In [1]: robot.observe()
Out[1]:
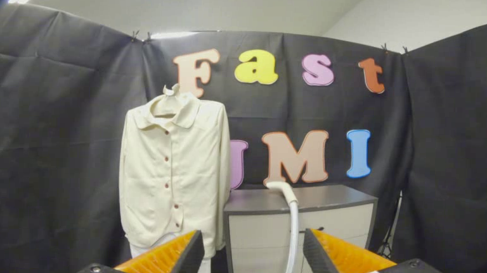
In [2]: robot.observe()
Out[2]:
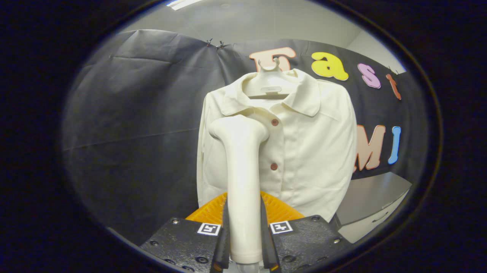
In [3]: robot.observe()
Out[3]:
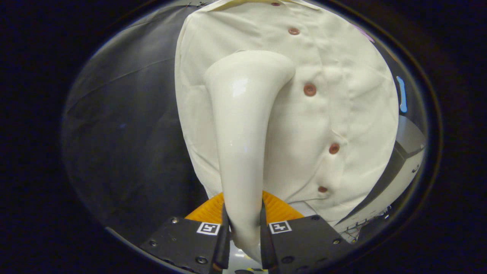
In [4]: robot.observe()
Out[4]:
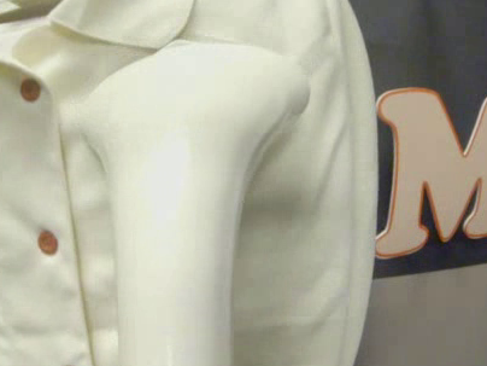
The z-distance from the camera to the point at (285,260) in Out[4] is 0.20 m.
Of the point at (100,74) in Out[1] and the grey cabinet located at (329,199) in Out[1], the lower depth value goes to the grey cabinet located at (329,199) in Out[1].
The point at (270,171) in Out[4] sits 0.20 m from the camera.
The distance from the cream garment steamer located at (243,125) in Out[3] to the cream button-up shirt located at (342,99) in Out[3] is 0.13 m.
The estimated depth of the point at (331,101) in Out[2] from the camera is 0.22 m.
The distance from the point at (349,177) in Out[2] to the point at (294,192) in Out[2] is 0.14 m.
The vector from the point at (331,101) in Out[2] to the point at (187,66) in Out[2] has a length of 0.64 m.
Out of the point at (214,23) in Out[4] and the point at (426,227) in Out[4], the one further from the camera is the point at (426,227) in Out[4].
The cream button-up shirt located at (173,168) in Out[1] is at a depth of 0.67 m.
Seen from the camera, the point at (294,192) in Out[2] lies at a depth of 0.22 m.
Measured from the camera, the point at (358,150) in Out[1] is 1.03 m away.
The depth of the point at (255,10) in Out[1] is 2.06 m.
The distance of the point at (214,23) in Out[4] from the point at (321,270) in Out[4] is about 0.16 m.
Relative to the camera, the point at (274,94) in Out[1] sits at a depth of 1.08 m.
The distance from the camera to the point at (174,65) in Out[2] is 0.40 m.
